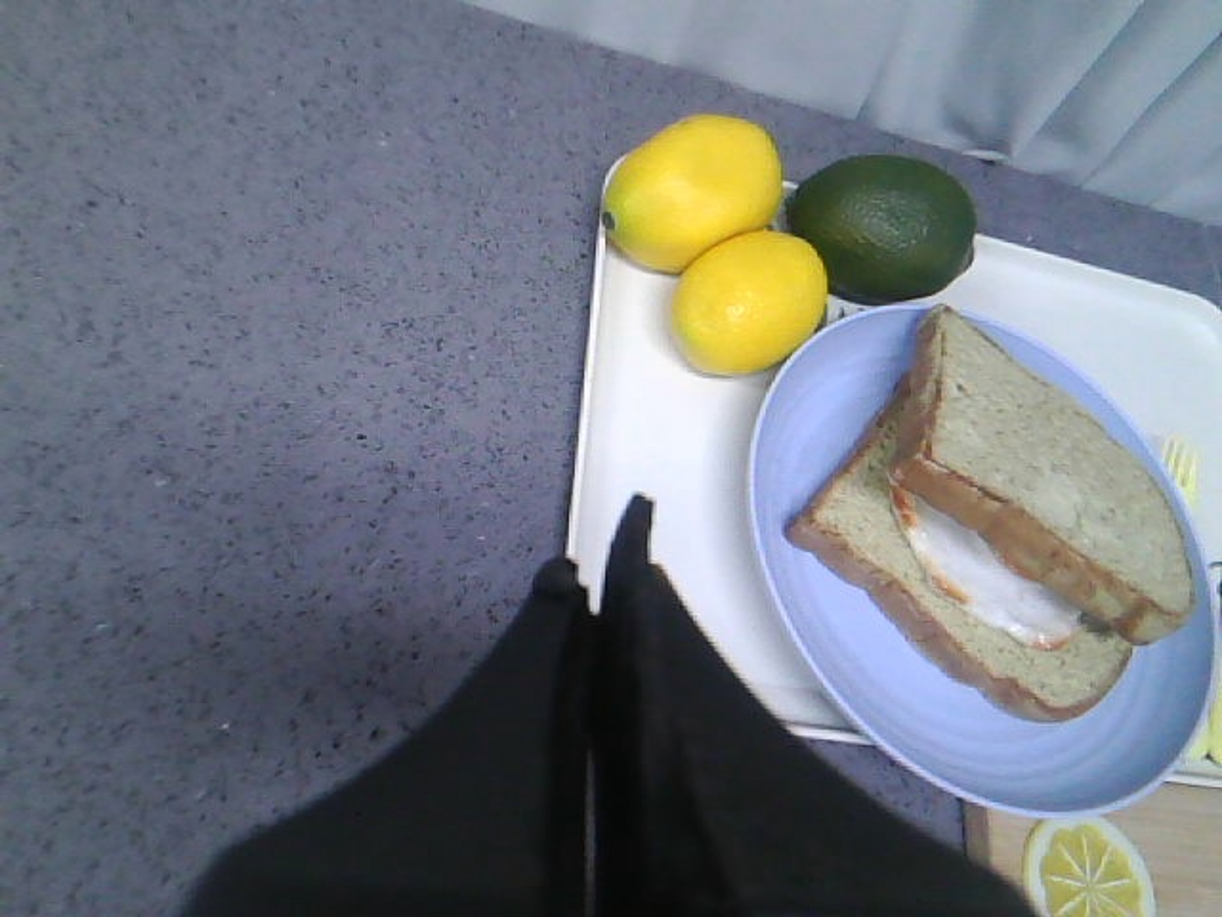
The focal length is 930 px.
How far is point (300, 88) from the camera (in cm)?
42.6
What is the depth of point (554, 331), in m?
0.416
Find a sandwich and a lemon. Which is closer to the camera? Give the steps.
Sandwich: pixel (1003, 530), depth ≈ 35.4 cm
Lemon: pixel (701, 182), depth ≈ 39.9 cm
Comparison: 35.4 < 39.9
Closer to the camera: sandwich
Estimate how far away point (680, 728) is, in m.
0.079
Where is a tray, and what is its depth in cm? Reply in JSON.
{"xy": [663, 430], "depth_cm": 41.0}
